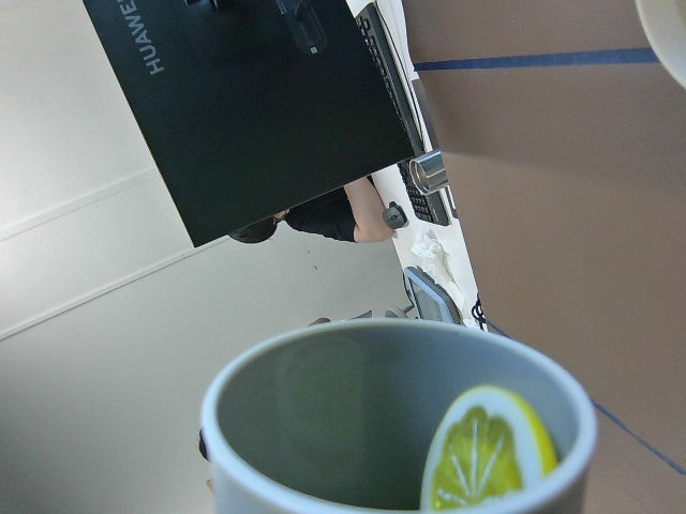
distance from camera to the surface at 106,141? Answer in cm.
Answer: 224.3 cm
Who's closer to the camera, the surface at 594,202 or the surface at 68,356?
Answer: the surface at 594,202
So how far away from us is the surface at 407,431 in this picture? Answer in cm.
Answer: 15.6 cm
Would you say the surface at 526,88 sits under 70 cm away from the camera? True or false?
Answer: true
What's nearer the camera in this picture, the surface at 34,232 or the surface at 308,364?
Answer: the surface at 308,364
